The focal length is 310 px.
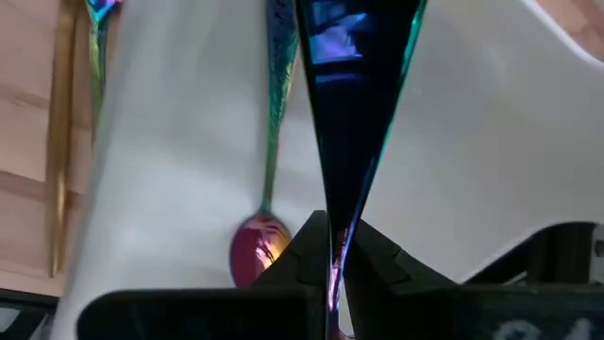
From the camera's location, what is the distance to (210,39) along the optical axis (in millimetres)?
109

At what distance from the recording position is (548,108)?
14.7 centimetres

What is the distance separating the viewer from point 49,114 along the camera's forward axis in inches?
4.76

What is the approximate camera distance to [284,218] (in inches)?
6.74

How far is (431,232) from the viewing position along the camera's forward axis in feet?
0.645

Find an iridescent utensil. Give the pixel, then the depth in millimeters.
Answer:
[351,104], 61 millimeters

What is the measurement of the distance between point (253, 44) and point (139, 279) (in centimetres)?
16.9

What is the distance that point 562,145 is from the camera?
16.3cm

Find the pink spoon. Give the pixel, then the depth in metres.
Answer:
(257,243), 0.171 metres

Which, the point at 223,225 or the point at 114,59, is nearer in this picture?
the point at 114,59

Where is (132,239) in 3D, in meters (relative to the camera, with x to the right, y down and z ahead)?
(-0.099, 0.039, 0.172)

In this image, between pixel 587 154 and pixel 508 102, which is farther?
pixel 587 154

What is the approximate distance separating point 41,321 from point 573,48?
341mm

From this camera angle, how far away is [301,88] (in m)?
0.125

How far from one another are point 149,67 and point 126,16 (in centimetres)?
1.8

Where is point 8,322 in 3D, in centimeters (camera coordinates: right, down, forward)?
(-20.3, 10.3, 20.6)

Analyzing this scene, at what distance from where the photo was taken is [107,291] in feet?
0.660

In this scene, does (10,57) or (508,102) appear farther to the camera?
(508,102)

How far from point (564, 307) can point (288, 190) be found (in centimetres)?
13.0
